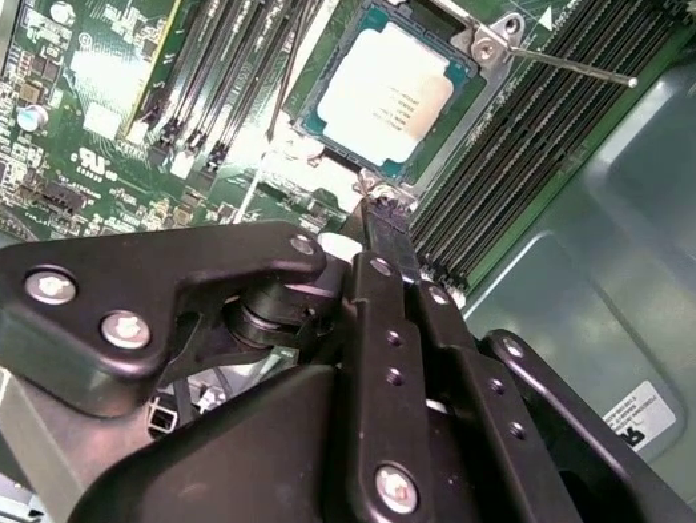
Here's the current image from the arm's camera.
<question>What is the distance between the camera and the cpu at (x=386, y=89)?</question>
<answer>about 20.4 cm</answer>
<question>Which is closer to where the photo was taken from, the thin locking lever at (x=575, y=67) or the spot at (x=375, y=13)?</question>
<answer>the thin locking lever at (x=575, y=67)</answer>
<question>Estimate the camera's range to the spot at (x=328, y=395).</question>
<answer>about 8.3 cm</answer>
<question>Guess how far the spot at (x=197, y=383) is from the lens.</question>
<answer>about 30.9 cm</answer>
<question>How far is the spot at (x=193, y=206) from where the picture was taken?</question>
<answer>about 23.6 cm</answer>
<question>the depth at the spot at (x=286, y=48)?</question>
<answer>about 20.2 cm</answer>
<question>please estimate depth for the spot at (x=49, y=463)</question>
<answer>about 6.4 cm</answer>
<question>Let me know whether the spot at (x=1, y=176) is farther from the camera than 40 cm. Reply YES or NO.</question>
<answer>NO</answer>
